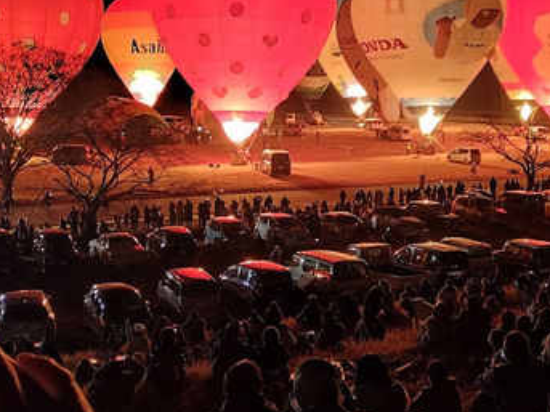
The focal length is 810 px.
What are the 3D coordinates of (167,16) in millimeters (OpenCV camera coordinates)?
(-3489, -6171, 26387)

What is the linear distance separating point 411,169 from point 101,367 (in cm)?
3425

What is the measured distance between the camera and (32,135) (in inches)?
1137

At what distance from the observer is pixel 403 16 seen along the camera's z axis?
29.6 metres

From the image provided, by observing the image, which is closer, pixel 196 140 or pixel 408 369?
pixel 408 369

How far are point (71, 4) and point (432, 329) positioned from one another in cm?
2280

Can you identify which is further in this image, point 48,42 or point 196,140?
point 196,140

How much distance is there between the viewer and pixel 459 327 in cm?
960

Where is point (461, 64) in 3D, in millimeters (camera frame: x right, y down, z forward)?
(7211, -5469, 30577)

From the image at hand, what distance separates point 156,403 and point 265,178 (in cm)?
2911

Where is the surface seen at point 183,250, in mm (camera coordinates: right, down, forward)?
(-2252, 1101, 20566)

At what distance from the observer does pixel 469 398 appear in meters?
7.99

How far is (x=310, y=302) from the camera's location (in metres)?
12.3

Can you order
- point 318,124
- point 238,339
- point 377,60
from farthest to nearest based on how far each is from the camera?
point 318,124, point 377,60, point 238,339

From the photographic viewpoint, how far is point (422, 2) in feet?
95.3

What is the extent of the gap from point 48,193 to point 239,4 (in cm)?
1235

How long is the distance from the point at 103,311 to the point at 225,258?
7.48 meters

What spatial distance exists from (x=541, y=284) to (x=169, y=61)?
30.9 m

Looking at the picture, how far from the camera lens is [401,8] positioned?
29594 mm

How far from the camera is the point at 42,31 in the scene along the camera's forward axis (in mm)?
28166

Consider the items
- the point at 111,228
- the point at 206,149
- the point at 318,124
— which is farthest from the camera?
the point at 318,124

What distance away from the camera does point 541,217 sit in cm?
2650

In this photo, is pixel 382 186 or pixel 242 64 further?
pixel 382 186
